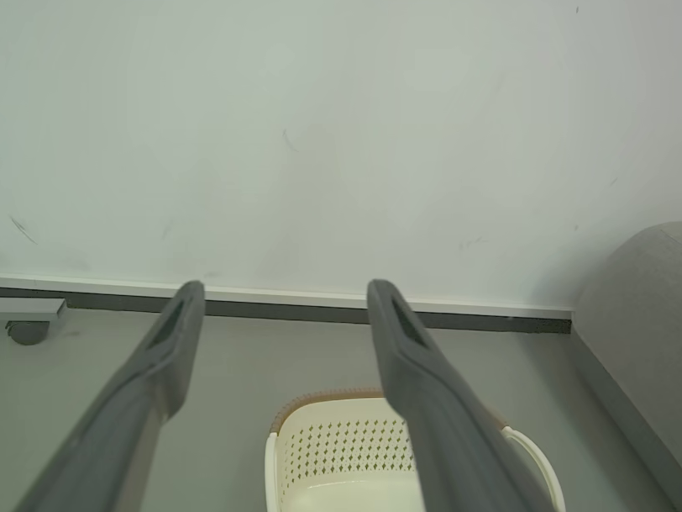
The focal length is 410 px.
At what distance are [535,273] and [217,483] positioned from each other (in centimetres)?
72.4

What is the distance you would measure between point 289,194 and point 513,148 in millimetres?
388

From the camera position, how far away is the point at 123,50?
54.7 centimetres

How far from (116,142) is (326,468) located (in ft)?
1.915

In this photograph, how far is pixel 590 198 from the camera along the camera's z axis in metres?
0.824

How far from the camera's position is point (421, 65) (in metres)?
0.639

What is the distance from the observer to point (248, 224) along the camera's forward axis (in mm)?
731

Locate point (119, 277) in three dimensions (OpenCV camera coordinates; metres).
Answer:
(-0.427, 0.041, 0.742)

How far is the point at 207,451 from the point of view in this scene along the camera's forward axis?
577 millimetres

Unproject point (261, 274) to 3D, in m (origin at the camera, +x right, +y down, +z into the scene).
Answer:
(-0.157, 0.037, 0.795)

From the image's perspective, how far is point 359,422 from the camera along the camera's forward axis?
54.6cm

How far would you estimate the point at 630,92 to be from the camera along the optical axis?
0.722 metres

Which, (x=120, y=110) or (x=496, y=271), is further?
(x=496, y=271)

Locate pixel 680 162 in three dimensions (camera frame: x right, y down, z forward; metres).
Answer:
(0.609, -0.169, 0.813)

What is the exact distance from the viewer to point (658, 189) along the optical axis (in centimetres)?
83.7

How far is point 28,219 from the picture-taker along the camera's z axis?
65.1cm

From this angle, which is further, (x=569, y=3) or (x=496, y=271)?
(x=496, y=271)

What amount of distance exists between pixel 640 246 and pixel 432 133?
0.377 m

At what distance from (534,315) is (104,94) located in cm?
93.6

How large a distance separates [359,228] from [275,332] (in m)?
0.263

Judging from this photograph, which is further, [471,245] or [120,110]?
[471,245]
